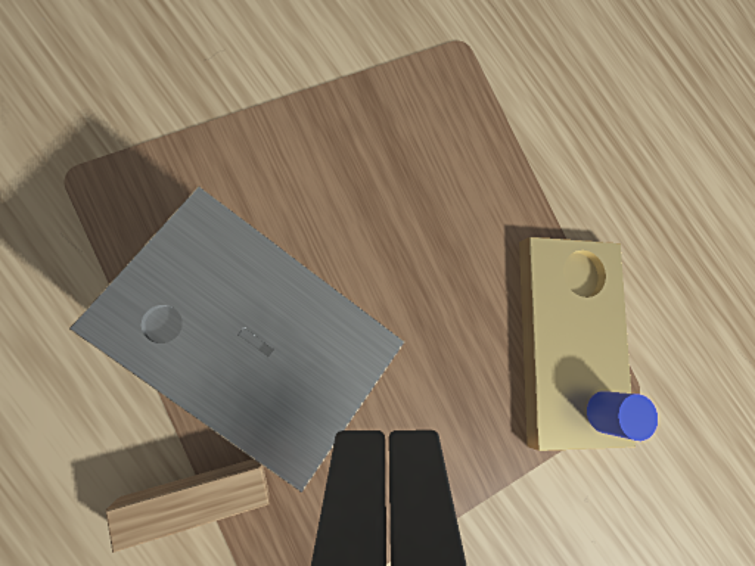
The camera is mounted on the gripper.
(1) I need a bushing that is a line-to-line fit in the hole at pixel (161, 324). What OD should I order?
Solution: 1.6cm
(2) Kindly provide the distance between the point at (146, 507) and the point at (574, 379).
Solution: 25.3cm
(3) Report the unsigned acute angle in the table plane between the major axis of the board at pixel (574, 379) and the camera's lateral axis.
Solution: 90°
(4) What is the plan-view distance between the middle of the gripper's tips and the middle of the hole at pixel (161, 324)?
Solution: 8.0cm
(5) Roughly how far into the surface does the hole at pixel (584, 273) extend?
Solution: 0.8cm
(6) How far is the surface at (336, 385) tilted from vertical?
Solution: 90°
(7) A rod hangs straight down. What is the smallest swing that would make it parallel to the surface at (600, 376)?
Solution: 90°
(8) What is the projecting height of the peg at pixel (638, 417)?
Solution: 2.9cm
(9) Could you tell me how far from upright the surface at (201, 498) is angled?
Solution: 90°
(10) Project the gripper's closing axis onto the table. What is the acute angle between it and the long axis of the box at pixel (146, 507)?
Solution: 13°
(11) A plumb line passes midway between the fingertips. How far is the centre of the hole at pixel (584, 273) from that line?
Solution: 19.5cm
